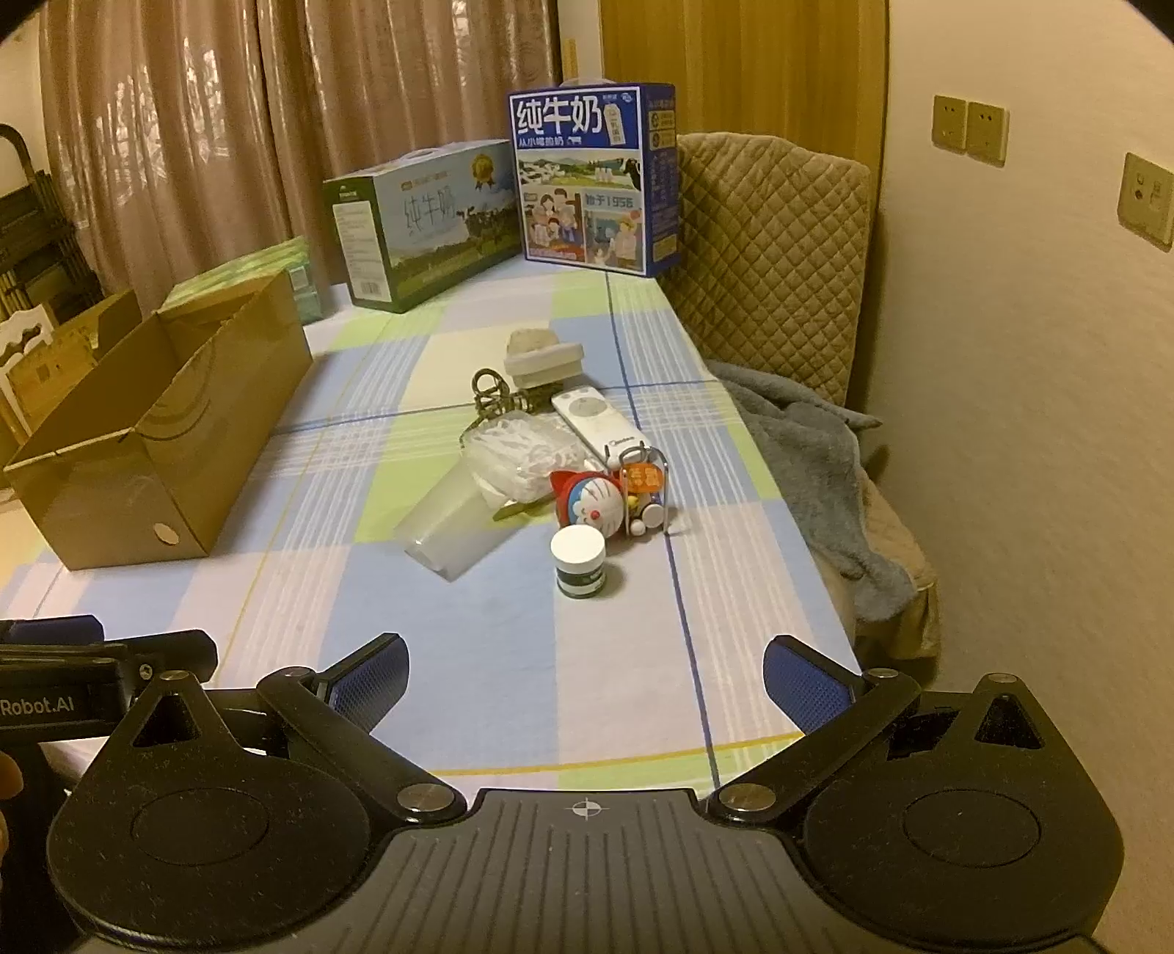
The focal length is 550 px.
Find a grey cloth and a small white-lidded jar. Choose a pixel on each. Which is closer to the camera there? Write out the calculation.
Grey cloth: pixel (805, 435), depth ≈ 79.2 cm
Small white-lidded jar: pixel (577, 548), depth ≈ 31.4 cm
Depths: 31.4 < 79.2
Closer to the camera: small white-lidded jar
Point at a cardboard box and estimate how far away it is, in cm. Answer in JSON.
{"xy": [136, 468], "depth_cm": 30.3}
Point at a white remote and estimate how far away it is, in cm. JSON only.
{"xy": [585, 409], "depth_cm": 45.6}
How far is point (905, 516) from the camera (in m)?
0.92
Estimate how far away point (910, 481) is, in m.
0.89
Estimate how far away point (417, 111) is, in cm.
123.4
